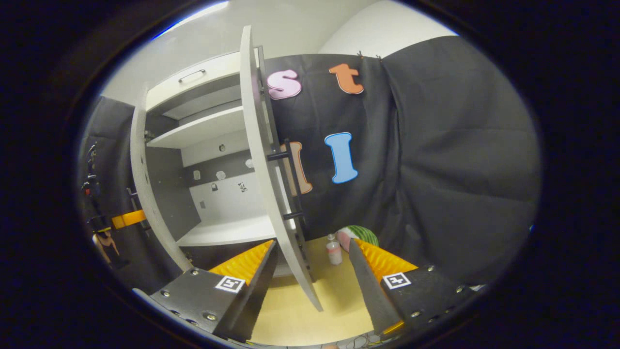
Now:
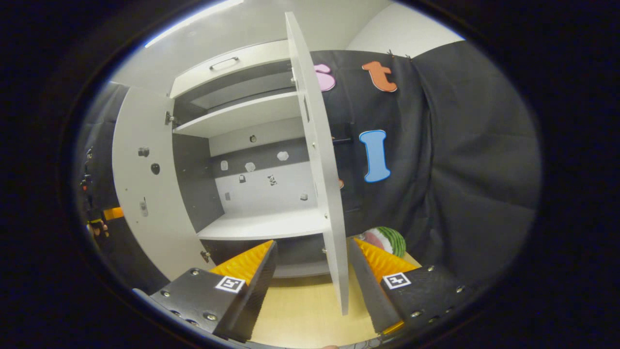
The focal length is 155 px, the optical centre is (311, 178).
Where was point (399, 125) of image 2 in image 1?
[366, 126]
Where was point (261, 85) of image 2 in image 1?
[228, 94]
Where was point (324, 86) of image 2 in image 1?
[290, 92]
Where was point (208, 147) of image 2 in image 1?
[181, 158]
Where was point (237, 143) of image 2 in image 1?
[207, 153]
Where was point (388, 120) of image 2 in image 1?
[354, 122]
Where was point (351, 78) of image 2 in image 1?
[318, 82]
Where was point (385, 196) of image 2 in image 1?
[354, 196]
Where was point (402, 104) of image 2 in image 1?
[368, 105]
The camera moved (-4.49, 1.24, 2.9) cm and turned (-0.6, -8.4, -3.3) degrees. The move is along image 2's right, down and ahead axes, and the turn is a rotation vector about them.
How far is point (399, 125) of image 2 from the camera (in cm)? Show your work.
Same point in image 1: (366, 126)
Lens distortion: too large to triangulate
Estimated depth ≈ 68.6 cm
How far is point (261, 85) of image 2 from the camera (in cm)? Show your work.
Same point in image 1: (228, 94)
Lens distortion: too large to triangulate
Estimated depth ≈ 49.3 cm
